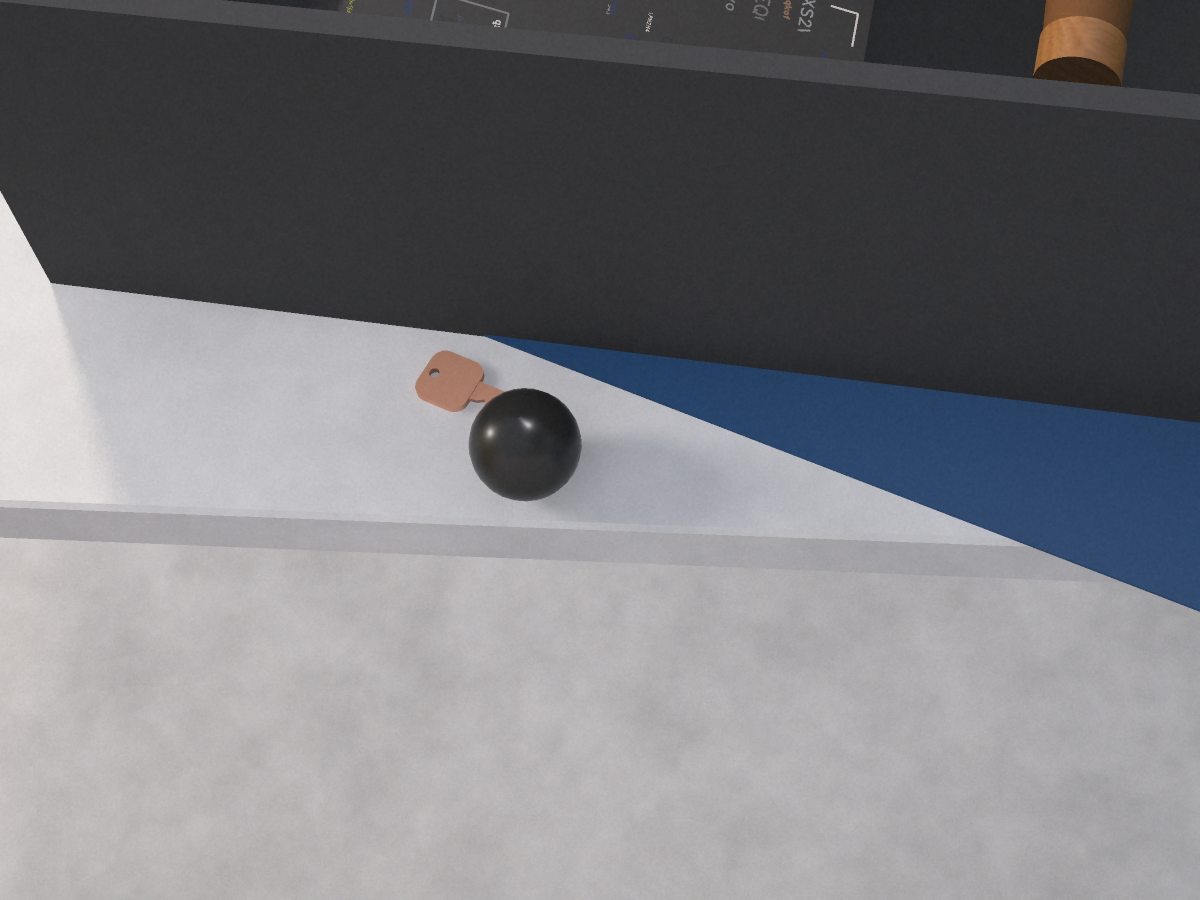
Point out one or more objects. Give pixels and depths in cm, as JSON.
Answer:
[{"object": "key", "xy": [453, 382], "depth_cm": 88.6}]

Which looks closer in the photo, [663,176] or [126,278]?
[663,176]

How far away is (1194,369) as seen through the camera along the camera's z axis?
81.7cm

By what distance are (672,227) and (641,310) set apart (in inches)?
2.21

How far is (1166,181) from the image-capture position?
28.80 inches

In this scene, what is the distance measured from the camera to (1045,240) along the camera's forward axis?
771 mm

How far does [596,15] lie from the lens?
33.38 inches

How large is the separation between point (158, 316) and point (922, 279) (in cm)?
29.9

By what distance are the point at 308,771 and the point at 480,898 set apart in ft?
0.475

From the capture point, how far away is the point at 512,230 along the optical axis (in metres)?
0.832

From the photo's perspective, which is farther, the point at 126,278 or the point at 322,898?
the point at 322,898

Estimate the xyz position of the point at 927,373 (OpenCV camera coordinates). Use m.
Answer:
(0.116, -0.027, 0.855)

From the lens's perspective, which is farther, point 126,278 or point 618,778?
point 618,778

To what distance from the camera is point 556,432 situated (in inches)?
32.81

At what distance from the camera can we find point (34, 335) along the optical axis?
0.922m

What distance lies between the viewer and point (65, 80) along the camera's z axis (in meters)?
0.811

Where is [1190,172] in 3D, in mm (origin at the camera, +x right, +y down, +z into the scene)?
(178, -83, 725)

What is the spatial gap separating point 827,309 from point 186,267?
24.4cm
